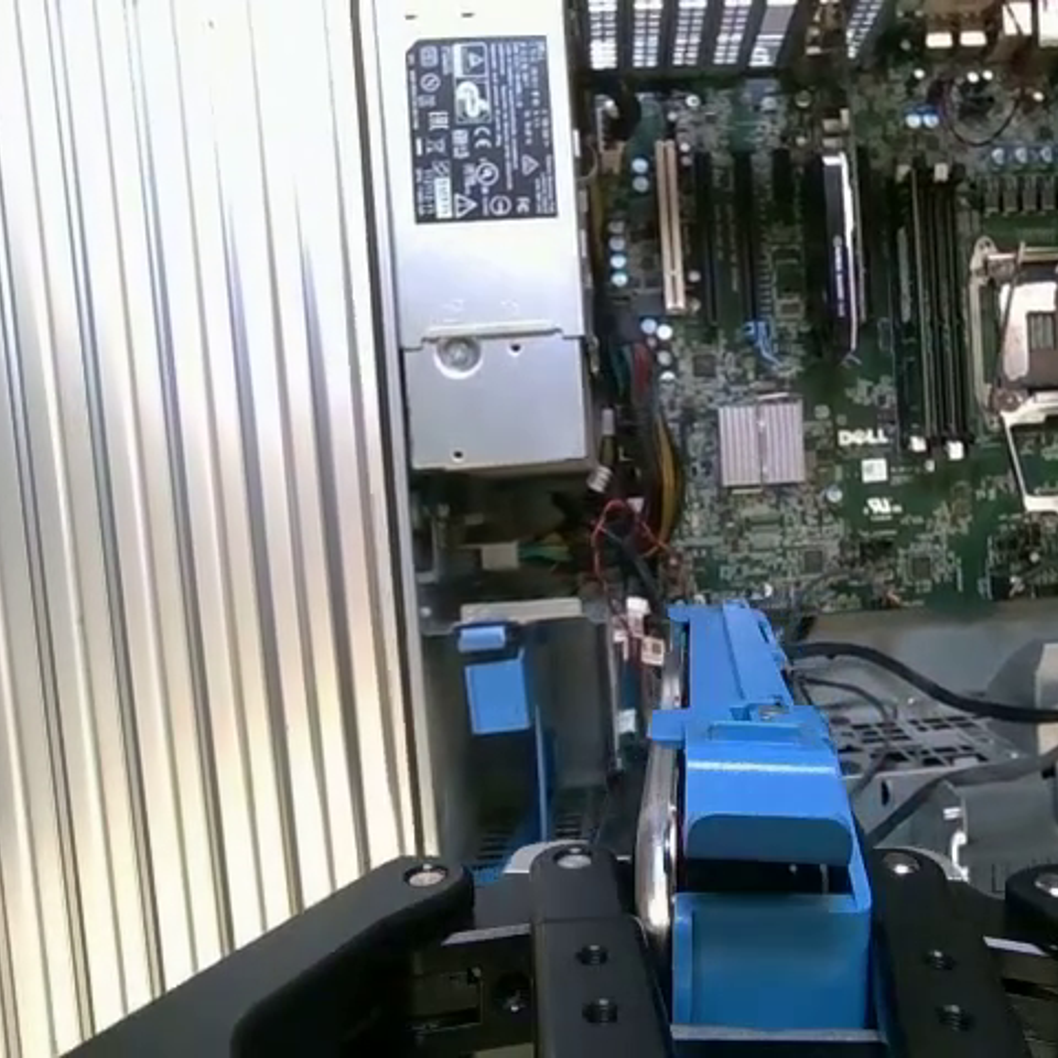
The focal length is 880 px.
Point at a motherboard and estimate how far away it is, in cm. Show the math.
Pixel: (900, 285)
Edge pixels: (884, 55), (923, 602)
Size in pixels = √((923 - 884)² + (602 - 55)²) = 548 px
Actual size ≈ 29.3 cm
Depth = focal length × actual size / size in pixels = 880 × 29.3 / 548 = 47.1 cm
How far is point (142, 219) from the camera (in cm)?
46.8
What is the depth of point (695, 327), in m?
0.46
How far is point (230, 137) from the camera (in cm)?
46.7
